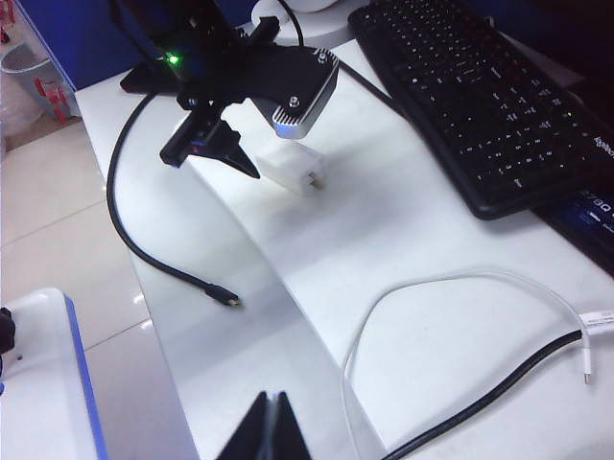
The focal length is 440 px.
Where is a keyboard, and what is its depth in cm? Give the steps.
Pixel: (480, 96)
Edges: (425, 141), (535, 65)
Size in the image = √((535 − 425)² + (141 − 65)²) = 134 px
True size ≈ 15.4 cm
Distance from the camera = focal length × true size / size in the image = 440 × 15.4 / 134 = 50.6 cm
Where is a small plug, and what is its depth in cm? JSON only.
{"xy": [224, 295], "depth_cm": 46.1}
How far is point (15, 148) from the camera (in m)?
2.115
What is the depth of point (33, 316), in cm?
48.6
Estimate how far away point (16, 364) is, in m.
0.450
